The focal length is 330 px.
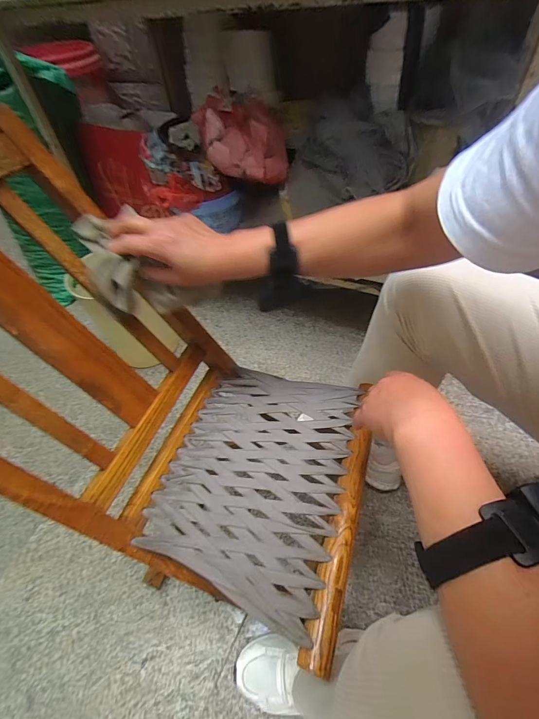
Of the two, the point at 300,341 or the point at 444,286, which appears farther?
the point at 300,341

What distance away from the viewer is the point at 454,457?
0.777 feet

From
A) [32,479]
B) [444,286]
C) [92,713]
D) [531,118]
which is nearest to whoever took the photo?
[531,118]

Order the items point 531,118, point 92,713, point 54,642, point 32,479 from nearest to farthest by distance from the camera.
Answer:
point 531,118
point 32,479
point 92,713
point 54,642

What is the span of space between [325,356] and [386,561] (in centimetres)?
52.7

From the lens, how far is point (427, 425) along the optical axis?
257 millimetres

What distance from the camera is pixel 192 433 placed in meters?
0.496

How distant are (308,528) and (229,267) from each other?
0.332m

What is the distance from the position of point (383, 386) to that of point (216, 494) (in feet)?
0.867

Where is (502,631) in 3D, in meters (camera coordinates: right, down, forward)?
(0.118, 0.137, 0.166)

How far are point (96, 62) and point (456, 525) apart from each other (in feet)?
4.669

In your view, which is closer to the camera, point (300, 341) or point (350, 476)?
point (350, 476)

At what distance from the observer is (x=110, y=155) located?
0.891m

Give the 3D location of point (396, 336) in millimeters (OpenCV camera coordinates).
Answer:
(197, -36, 507)

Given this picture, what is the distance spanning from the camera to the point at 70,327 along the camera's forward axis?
389mm

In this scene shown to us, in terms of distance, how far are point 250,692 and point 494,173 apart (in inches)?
27.80

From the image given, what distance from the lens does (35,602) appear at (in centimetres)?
62.6

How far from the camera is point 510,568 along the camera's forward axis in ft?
0.599

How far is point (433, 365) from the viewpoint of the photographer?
478 millimetres

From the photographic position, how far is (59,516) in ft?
1.129

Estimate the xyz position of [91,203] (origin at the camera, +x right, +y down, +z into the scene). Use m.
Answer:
(-0.226, -0.198, 0.416)

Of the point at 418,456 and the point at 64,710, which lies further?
the point at 64,710

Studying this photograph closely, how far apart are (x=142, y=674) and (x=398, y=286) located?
759mm
